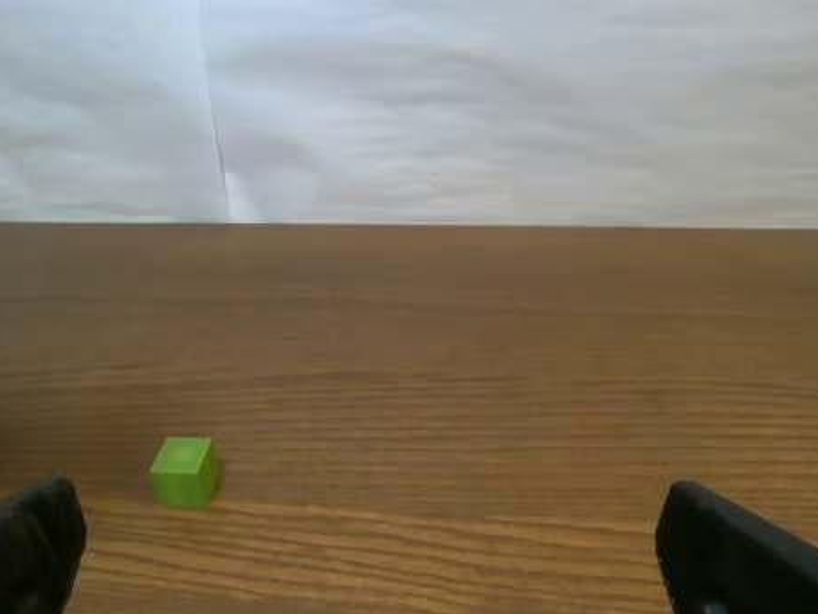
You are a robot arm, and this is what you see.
How far apart are the fingertips and the green cube located at (182, 470)?
A. 15.3 inches
B. 9.3 inches
B
